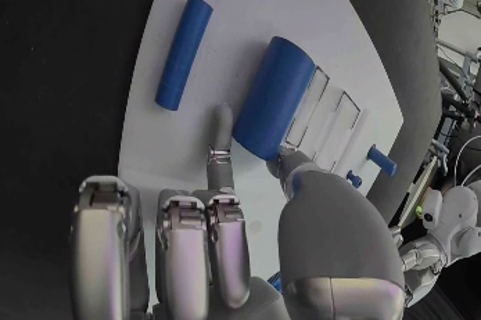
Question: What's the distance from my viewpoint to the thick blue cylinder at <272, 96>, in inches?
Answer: 4.3 in

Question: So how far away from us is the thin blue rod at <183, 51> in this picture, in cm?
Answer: 8.5 cm

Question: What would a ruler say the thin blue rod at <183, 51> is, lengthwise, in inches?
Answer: 2.0 in

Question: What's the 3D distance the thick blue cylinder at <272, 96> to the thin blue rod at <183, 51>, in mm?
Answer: 55 mm

